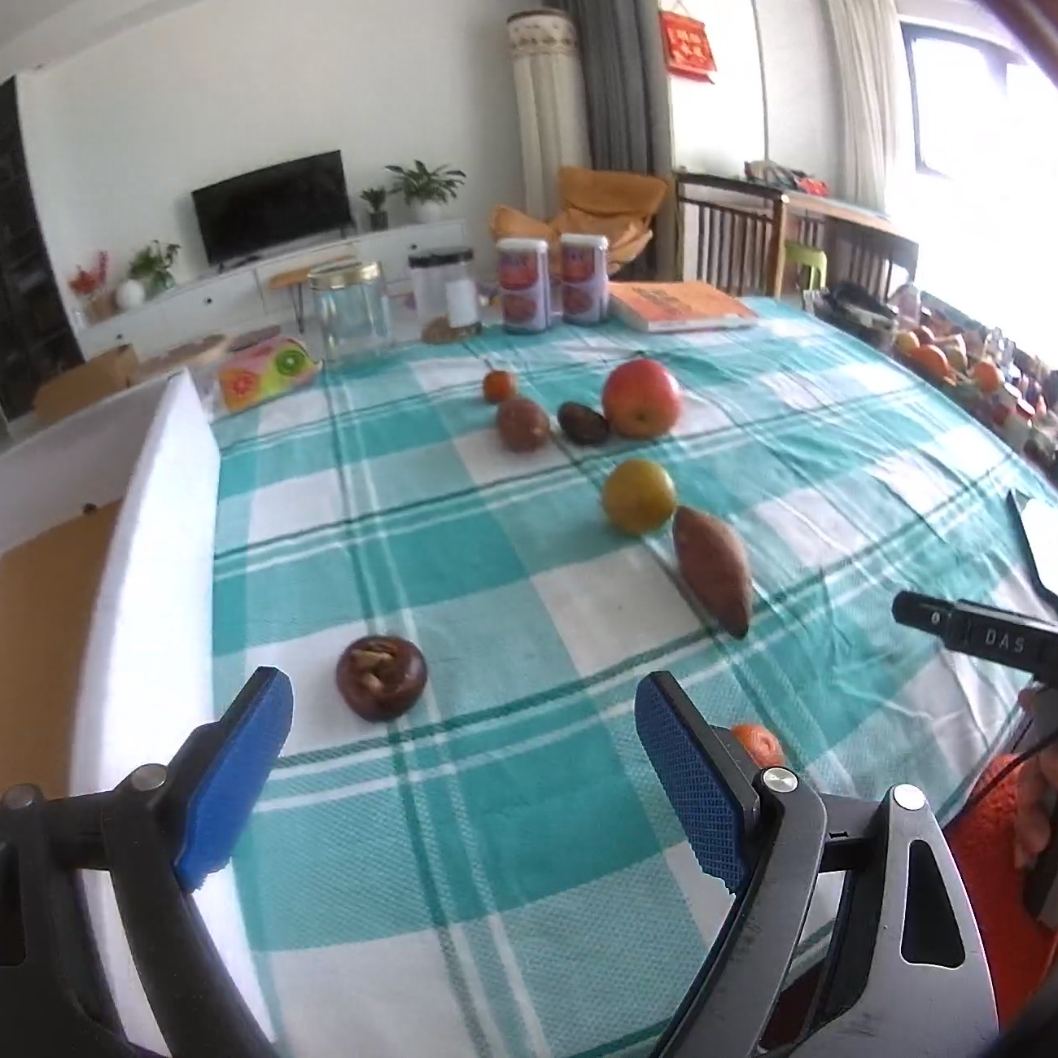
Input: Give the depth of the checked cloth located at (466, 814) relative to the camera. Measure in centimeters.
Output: 20.0
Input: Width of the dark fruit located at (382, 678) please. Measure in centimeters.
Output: 4.5
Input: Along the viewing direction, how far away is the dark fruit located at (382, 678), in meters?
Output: 0.232
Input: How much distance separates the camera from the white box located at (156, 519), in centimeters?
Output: 25.0
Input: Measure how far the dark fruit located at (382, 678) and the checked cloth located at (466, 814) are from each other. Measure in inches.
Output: 3.0
